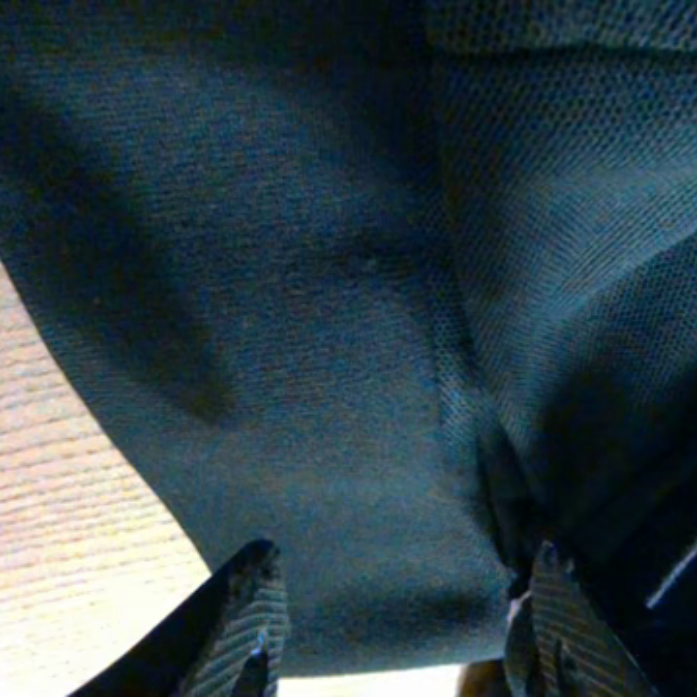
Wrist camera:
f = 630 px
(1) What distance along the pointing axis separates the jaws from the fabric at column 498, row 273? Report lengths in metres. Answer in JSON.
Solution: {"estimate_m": 0.023}
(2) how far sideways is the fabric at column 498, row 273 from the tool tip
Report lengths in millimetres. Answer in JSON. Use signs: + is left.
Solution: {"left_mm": -15}
